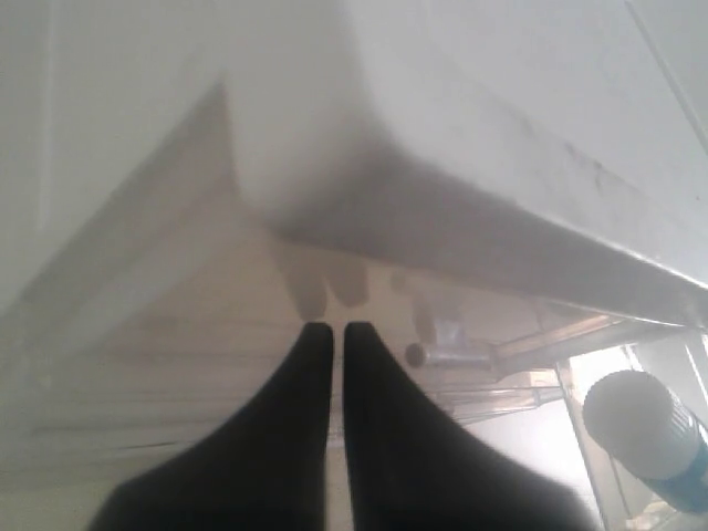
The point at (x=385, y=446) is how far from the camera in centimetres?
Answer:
7.0 centimeters
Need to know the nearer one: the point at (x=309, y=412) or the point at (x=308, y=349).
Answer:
the point at (x=309, y=412)
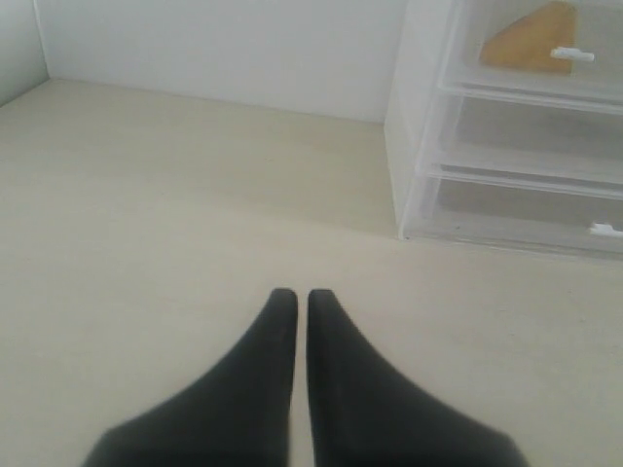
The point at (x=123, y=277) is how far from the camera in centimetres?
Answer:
39.5 centimeters
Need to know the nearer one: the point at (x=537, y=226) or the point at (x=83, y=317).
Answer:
the point at (x=83, y=317)
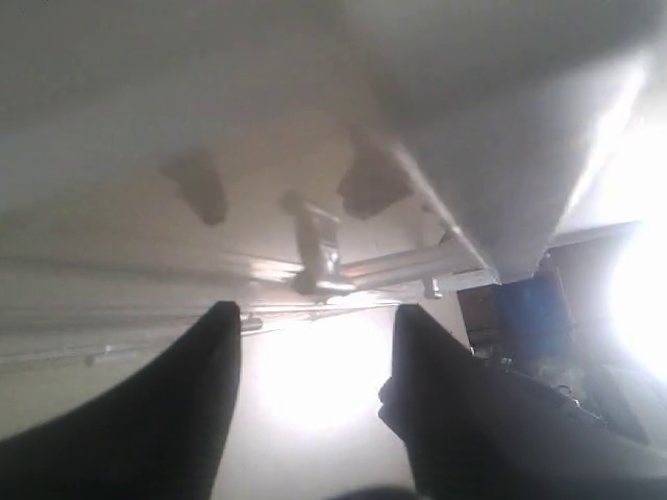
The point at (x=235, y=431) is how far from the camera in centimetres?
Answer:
40.2 centimeters
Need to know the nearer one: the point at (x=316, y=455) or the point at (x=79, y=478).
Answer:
the point at (x=79, y=478)
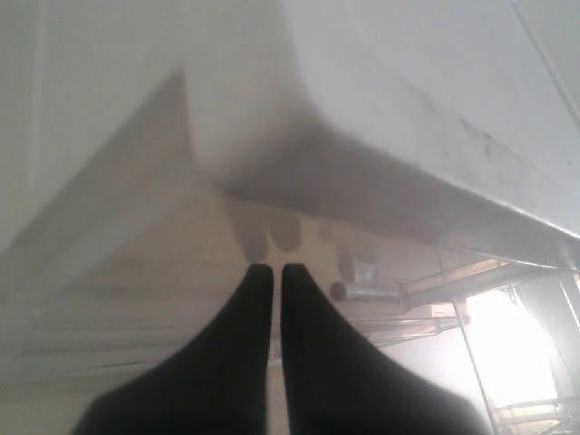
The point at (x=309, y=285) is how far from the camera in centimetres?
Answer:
10.0 centimeters
